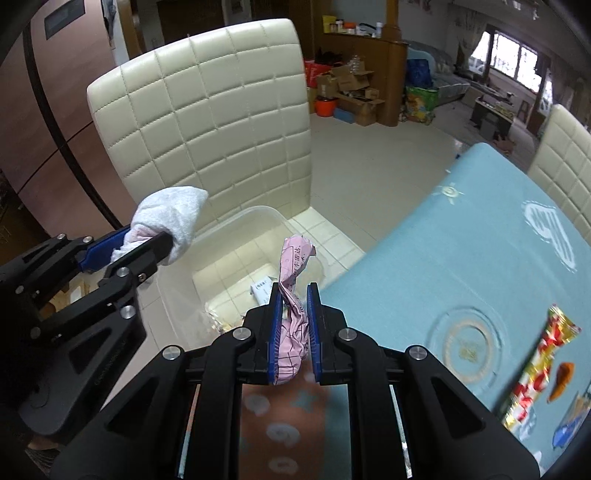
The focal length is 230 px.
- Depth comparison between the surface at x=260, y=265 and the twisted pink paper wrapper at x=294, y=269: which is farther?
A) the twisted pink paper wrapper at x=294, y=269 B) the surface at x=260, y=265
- B) the surface at x=260, y=265
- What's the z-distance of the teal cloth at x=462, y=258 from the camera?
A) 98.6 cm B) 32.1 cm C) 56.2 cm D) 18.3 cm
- D) 18.3 cm
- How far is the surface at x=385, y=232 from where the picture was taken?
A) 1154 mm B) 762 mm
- A) 1154 mm
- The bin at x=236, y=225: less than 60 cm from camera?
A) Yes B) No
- A) Yes
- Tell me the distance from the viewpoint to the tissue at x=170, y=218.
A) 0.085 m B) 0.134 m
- B) 0.134 m
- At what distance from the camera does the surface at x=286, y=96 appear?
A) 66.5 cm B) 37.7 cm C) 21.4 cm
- B) 37.7 cm
